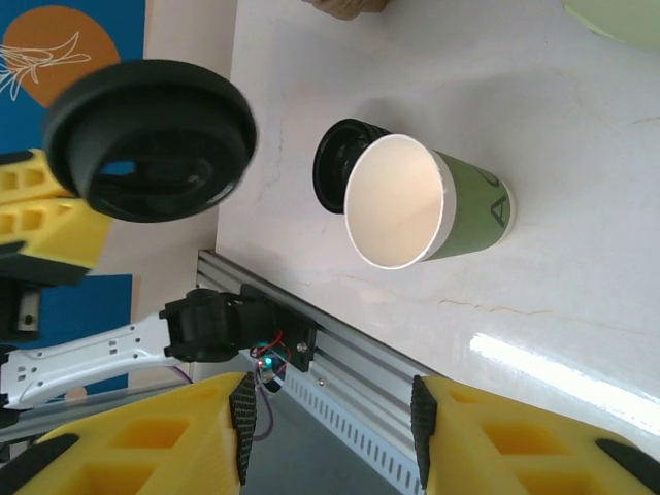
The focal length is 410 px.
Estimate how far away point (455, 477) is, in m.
0.066
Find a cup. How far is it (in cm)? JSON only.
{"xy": [420, 205], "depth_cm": 33.7}
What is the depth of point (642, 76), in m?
0.246
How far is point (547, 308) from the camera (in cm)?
29.1
